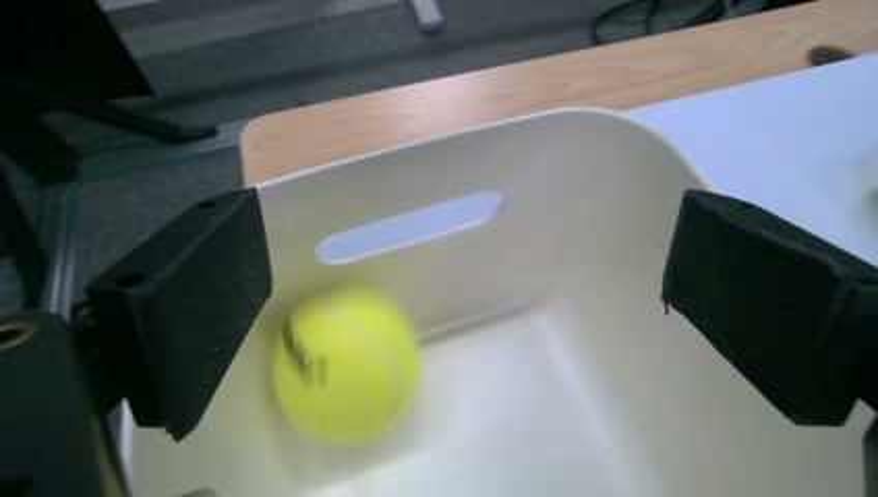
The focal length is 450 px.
**10 cm wide hole, the dropped tennis ball at pixel (346, 363) pass or not
Answer yes or no.**
Yes.

**Report the depth value at the white bin at pixel (580, 177). Use cm.**
18.6

**What distance is there between the white bin at pixel (580, 177) and the dropped tennis ball at pixel (346, 363)? Use cm.**
13.3

